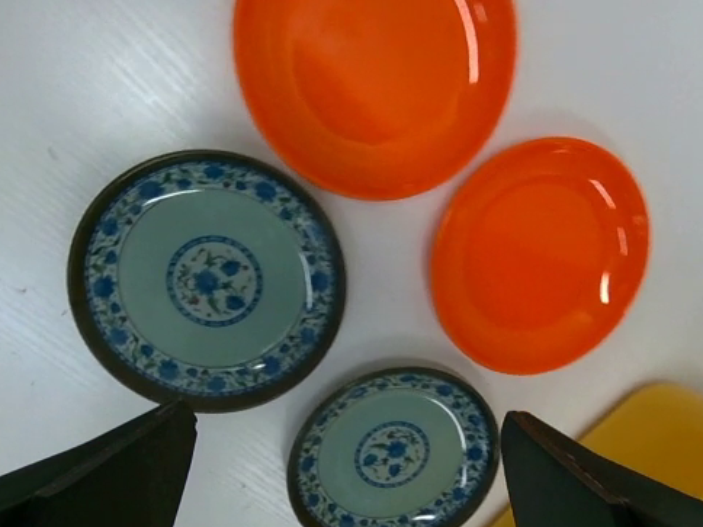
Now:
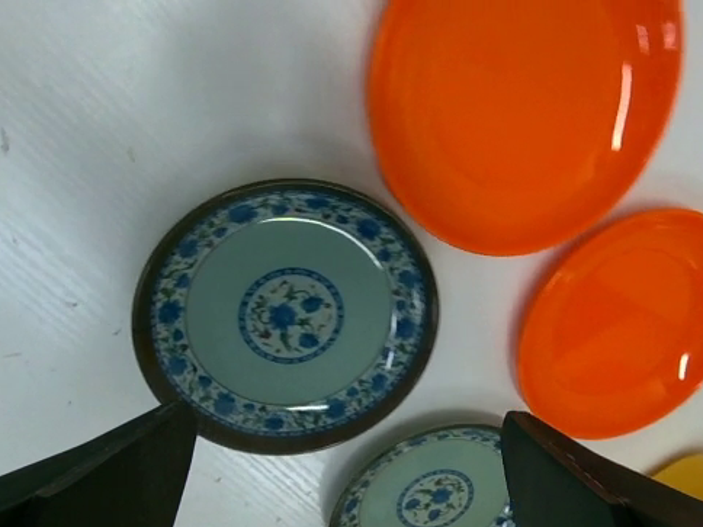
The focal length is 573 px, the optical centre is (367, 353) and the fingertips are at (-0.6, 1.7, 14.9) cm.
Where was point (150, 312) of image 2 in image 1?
[85, 287]
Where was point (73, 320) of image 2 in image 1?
[24, 305]
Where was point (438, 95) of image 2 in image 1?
[301, 64]
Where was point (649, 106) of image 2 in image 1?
[494, 41]
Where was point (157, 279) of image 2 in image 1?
[86, 255]
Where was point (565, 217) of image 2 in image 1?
[446, 156]
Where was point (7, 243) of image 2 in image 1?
out of view
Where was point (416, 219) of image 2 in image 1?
[307, 177]
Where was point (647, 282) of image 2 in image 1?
[543, 211]
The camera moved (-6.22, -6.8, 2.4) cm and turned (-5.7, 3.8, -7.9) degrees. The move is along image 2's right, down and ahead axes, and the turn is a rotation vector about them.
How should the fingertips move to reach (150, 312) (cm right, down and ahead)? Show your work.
Match in image 1: (85, 287)
Lens distortion: small
Corrected for the turn = (85, 287) rotated by (5.7, -3.8, 7.9) degrees = (46, 182)
Disparity in y = 182 - 312 = -130 px
Pixels from centre = 182 - 353 = -171 px
Depth = (focal length * move down - pixels from centre * move ahead) / disparity = (573 * (-6.8) - (-171) * 2.4) / (-130) = (-3896.4 - (-410.4)) / (-130) = -3486 / (-130) = 26.8 cm
Right of the camera = (x - centre x) * depth / focal length = (150 - 367) * 26.8 / 573 = -10.1 cm
Down from the camera = (y - centre y) * depth / focal length = (312 - 353) * 26.8 / 573 = -1.9 cm
Offset = (right, down, depth) - fingertips = (-10.1, -1.9, 26.8) - (-0.6, 1.7, 14.9) = (-9.5, -3.6, 11.9) cm
Between the fingers? no
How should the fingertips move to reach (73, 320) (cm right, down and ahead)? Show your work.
Match in image 1: (24, 305)
Lens distortion: small
Corrected for the turn = (24, 305) rotated by (5.7, -3.8, 7.9) degrees = (-22, 191)
Disparity in y = 191 - 320 = -129 px
Pixels from centre = 191 - 353 = -162 px
Depth = (focal length * move down - pixels from centre * move ahead) / disparity = (573 * (-6.8) - (-162) * 2.4) / (-129) = (-3896.4 - (-388.8)) / (-129) = -3507.6 / (-129) = 27.2 cm
Right of the camera = (x - centre x) * depth / focal length = (73 - 367) * 27.2 / 573 = -14.0 cm
Down from the camera = (y - centre y) * depth / focal length = (320 - 353) * 27.2 / 573 = -1.6 cm
Offset = (right, down, depth) - fingertips = (-14.0, -1.6, 27.2) - (-0.6, 1.7, 14.9) = (-13.4, -3.3, 12.3) cm
Between the fingers? no
